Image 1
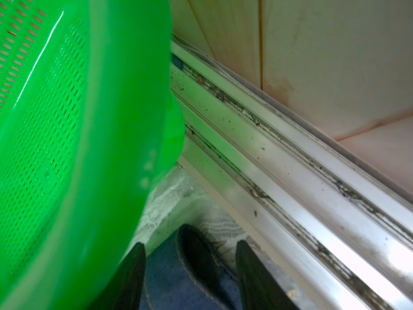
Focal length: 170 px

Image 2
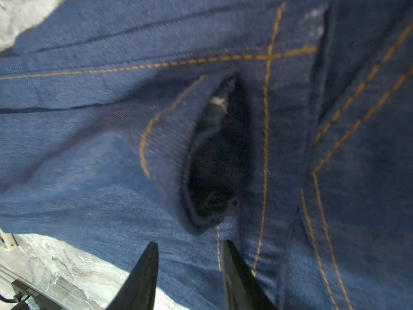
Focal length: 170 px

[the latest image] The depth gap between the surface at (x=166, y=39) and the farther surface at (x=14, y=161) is 7 cm.
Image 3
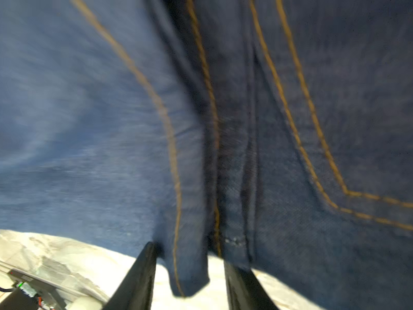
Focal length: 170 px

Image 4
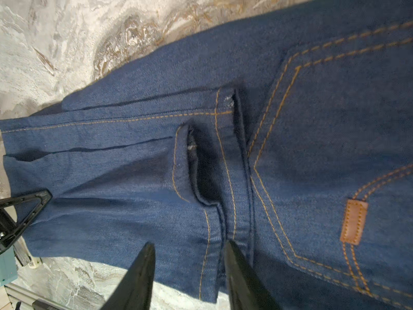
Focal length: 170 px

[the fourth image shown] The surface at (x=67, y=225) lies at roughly 24 cm from the camera.
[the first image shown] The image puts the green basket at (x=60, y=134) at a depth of 17 cm.
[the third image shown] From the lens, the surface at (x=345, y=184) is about 7 cm away.
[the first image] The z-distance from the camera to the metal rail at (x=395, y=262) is 11 cm.
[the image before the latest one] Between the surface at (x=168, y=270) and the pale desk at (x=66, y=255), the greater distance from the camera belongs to the pale desk at (x=66, y=255).
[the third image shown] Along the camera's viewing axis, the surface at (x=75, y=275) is 23 cm out.
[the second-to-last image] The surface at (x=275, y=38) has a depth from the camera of 5 cm.
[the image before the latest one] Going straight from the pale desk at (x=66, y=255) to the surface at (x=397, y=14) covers 32 cm.
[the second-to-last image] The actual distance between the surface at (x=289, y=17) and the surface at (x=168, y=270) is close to 12 cm.
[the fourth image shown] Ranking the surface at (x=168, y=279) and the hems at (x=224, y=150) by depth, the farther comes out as the surface at (x=168, y=279).
